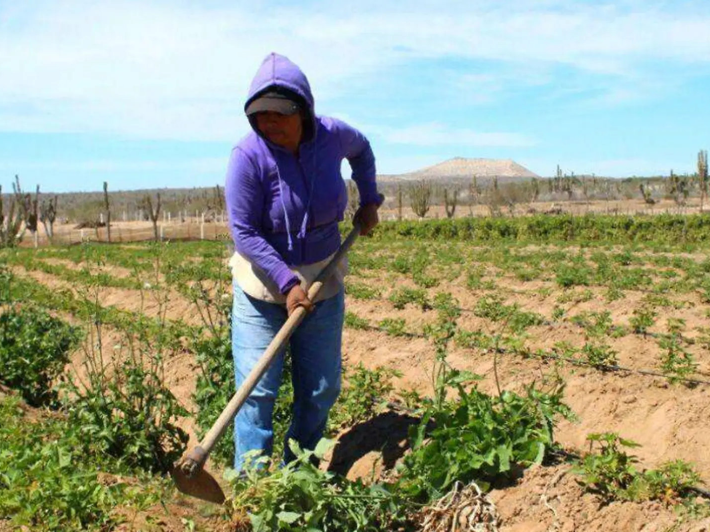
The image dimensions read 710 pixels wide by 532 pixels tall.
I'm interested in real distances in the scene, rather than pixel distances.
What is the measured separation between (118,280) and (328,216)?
1063cm

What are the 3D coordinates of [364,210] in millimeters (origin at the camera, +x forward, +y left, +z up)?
(3902, -52, 286)

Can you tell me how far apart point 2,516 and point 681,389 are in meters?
4.42

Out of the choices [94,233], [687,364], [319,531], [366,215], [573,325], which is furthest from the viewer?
[94,233]

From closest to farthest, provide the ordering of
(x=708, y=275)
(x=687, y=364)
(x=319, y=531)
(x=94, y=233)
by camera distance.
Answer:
(x=319, y=531) < (x=687, y=364) < (x=708, y=275) < (x=94, y=233)

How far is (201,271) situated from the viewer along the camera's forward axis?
18.7ft

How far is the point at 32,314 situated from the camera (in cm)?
614

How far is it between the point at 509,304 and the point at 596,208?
50725 mm

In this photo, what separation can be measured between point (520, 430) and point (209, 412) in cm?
174

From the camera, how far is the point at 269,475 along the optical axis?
3191mm

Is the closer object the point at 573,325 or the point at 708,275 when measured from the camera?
the point at 573,325

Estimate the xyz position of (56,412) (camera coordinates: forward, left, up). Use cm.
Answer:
(529, 209, -102)

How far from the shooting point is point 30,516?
2.89 meters

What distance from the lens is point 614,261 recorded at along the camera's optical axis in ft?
45.0

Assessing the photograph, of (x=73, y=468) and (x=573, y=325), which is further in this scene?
(x=573, y=325)

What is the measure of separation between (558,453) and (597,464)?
36 cm

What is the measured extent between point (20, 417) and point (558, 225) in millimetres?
22023

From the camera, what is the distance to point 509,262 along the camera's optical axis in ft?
44.3

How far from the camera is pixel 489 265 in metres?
13.7

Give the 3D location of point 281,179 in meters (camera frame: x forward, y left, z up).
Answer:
(3.29, 0.32, 0.38)

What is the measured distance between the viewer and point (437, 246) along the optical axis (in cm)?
1931

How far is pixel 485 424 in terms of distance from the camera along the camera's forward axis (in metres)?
3.26

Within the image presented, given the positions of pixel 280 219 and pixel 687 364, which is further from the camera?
pixel 687 364
